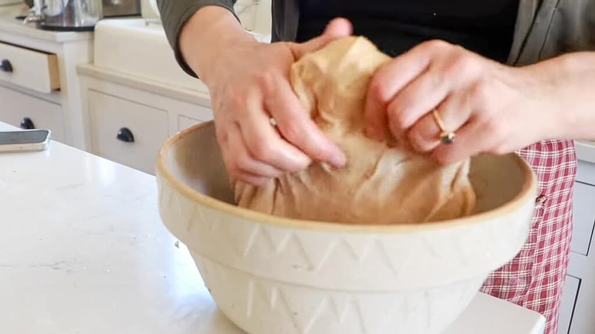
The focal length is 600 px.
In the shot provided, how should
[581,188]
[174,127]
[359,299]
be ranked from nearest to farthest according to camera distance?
1. [359,299]
2. [581,188]
3. [174,127]

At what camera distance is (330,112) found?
0.39 m

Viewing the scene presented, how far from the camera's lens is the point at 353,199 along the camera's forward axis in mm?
415

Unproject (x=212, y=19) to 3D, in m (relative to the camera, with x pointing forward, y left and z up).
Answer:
(0.53, 0.08, 0.13)

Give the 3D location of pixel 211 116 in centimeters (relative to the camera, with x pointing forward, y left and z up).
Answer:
(142, 21, 12)

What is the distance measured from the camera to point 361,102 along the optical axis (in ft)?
1.27

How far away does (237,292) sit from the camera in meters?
0.39

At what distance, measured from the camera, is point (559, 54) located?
2.03ft

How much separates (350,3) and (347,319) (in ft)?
1.40

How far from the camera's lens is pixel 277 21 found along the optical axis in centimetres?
75

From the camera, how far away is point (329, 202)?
42cm

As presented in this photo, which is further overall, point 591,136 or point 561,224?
point 561,224

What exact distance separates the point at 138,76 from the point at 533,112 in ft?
4.34

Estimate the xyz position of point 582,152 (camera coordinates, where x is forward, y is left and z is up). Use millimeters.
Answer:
(972, -463, 23)

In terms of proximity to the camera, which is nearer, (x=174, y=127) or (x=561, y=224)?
(x=561, y=224)

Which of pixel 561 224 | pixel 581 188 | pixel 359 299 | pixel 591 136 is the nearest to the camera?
pixel 359 299

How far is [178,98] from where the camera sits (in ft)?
4.77

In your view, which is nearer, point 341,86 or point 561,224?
point 341,86

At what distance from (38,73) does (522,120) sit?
64.1 inches

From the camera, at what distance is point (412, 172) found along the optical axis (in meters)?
0.41

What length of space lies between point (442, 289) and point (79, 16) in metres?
1.58

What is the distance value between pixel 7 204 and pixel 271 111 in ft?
1.30

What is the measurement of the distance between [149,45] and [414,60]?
1256 millimetres
